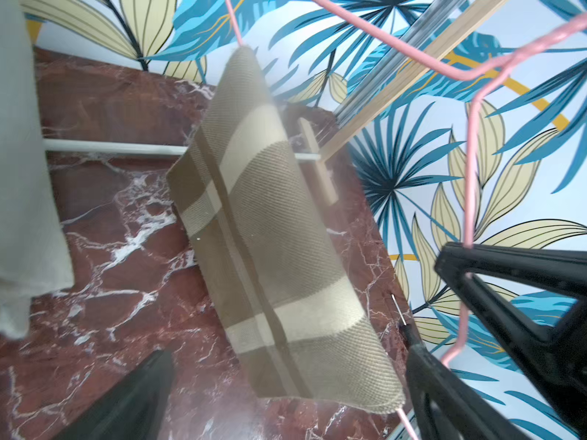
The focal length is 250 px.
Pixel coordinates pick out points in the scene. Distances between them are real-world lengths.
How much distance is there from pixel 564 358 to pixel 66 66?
1.958ft

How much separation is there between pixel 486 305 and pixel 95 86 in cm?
53.5

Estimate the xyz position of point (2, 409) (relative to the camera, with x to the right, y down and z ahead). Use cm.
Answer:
(-27.3, 16.6, 22.3)

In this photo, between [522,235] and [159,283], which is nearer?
[159,283]

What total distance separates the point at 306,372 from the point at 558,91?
0.598 meters

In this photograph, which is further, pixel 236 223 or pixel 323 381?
pixel 236 223

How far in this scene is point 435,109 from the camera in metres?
0.587

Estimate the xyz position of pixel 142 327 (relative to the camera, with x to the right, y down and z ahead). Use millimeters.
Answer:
(-190, 126, 304)

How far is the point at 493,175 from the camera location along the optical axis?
51.7 cm

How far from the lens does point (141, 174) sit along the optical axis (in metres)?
0.370

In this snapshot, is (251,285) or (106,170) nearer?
(251,285)

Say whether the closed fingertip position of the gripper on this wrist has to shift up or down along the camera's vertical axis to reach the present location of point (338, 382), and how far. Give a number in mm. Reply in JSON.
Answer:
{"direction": "down", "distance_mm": 69}

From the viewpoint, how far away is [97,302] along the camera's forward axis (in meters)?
0.288

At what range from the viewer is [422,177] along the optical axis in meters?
0.627

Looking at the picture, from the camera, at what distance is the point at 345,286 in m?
0.186

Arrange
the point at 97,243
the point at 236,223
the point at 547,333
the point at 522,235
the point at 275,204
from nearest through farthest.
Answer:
the point at 547,333
the point at 275,204
the point at 236,223
the point at 97,243
the point at 522,235

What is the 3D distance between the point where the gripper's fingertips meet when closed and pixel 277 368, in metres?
0.188

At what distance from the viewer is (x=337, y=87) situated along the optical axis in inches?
27.01

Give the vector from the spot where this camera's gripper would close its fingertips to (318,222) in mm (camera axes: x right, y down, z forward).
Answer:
(22, -49, 100)

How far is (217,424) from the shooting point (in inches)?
12.35

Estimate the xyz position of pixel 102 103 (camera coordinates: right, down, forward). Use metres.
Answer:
(-0.298, -0.170, 0.373)

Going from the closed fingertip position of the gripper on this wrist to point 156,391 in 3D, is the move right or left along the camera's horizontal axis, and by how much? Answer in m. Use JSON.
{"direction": "left", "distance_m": 0.045}

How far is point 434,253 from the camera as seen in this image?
62.5 centimetres

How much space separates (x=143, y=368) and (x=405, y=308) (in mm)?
642

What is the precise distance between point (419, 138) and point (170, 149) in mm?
566

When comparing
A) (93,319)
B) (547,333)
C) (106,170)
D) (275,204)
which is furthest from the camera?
(106,170)

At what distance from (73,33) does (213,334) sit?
46.7cm
